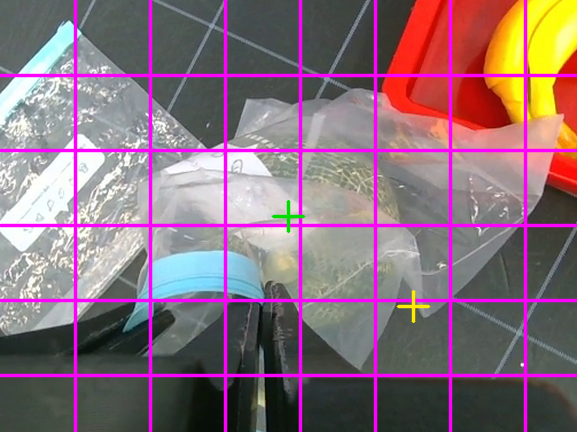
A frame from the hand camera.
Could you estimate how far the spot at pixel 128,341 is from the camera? 152 millimeters
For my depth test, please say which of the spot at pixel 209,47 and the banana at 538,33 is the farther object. The spot at pixel 209,47
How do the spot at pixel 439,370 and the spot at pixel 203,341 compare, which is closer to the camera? The spot at pixel 203,341
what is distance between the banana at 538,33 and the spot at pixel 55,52 362 millimeters
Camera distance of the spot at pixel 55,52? 378 millimeters
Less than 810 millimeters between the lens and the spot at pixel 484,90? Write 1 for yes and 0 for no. 1
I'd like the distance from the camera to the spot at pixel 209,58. 366 millimeters
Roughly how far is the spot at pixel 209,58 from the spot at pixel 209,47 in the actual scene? 9 millimeters
